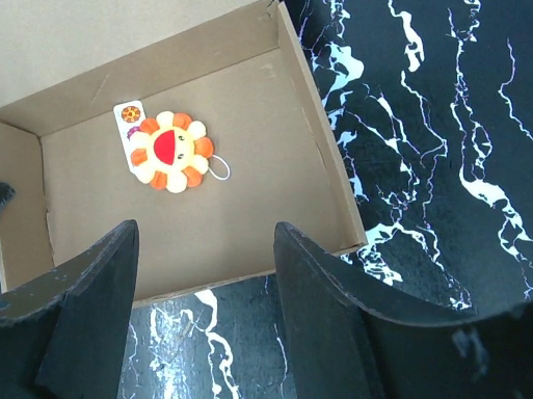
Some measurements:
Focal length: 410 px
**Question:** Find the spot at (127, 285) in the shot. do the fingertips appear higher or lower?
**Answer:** higher

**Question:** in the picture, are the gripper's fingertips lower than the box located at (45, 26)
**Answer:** yep

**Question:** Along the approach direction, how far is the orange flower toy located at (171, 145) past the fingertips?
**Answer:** 15.4 centimeters

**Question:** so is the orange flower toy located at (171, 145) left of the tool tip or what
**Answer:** yep

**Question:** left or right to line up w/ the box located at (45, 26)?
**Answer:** left

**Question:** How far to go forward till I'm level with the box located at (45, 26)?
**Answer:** 22.5 centimeters

